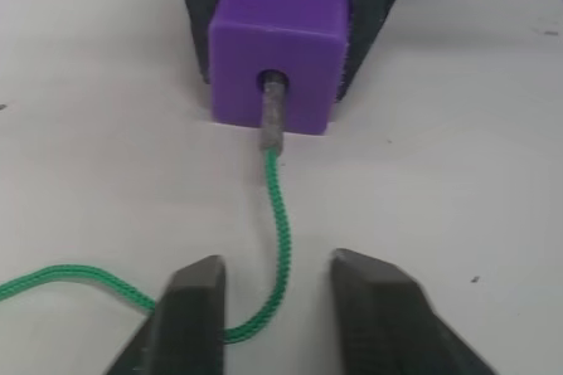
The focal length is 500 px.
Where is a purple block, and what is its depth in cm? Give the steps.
Pixel: (281, 10)
Edge pixels: (209, 34), (345, 52)
Apparent size = √((345 - 209)² + (52 - 34)²) = 137 px
Physical size ≈ 2.9 cm
Depth = focal length · physical size / apparent size = 500 · 2.9 / 137 = 10.6 cm
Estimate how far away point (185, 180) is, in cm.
11.8
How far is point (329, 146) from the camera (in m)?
0.124
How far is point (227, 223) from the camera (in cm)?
11.0
